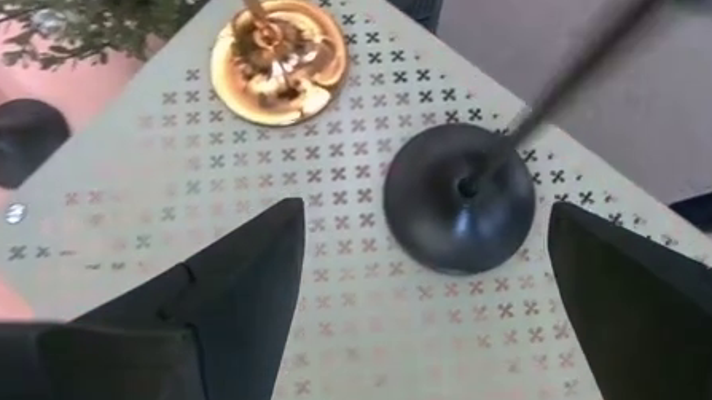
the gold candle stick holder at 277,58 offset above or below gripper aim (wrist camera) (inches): up by 0.2
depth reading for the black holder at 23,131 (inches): 14.5
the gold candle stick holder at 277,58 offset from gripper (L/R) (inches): left by 2.2
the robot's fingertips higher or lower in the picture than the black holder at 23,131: lower
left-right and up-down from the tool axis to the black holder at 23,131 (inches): left by 10.4 and down by 2.8
